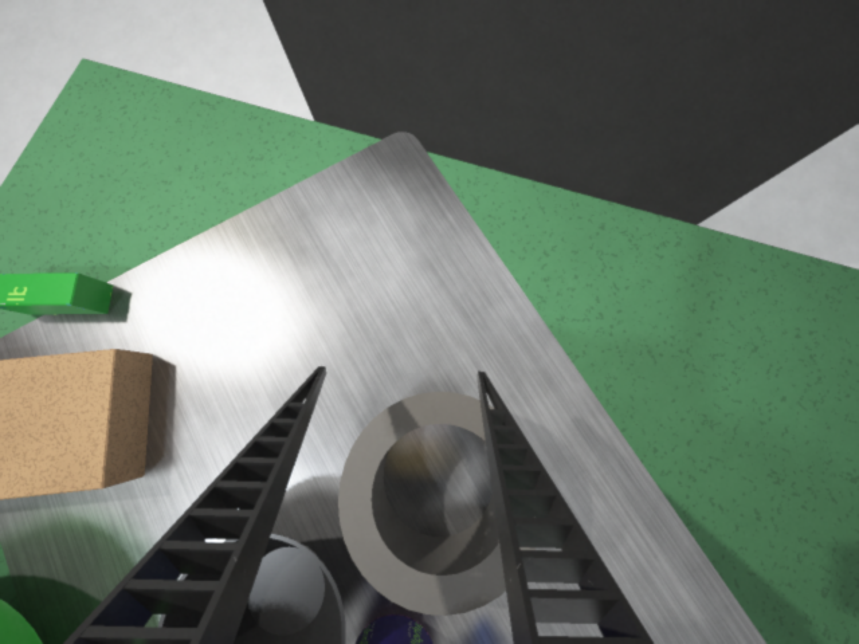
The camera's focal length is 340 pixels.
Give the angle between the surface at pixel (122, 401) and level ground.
roughly 90°
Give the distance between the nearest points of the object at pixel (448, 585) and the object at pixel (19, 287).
roughly 217mm
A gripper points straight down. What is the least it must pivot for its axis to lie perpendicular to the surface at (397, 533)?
roughly 90°
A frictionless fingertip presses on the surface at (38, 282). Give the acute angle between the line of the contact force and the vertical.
roughly 0°
